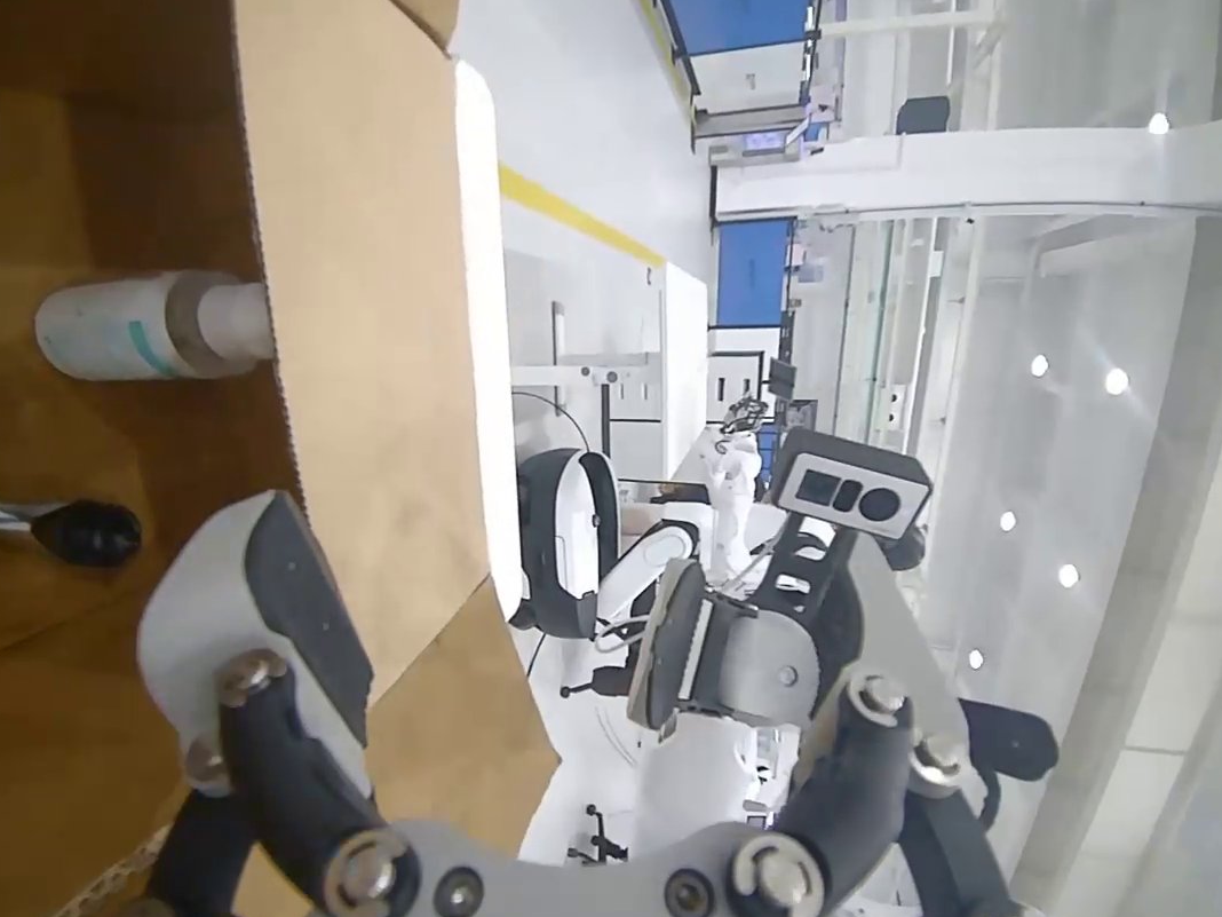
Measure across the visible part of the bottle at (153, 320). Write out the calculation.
True size ≈ 3.8 cm
Edges: (153, 272), (155, 380)
Apparent size = √((155 - 153)² + (380 - 272)²) = 108 px
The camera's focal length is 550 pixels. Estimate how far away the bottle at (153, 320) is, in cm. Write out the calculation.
Depth = focal length · true size / apparent size = 550 · 3.8 / 108 = 19.4 cm
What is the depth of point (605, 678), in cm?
278.3
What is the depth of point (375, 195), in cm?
17.0
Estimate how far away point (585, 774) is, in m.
3.339
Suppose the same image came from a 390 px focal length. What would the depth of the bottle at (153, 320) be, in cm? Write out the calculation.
Depth = focal length · true size / apparent size = 390 · 3.8 / 108 = 13.7 cm
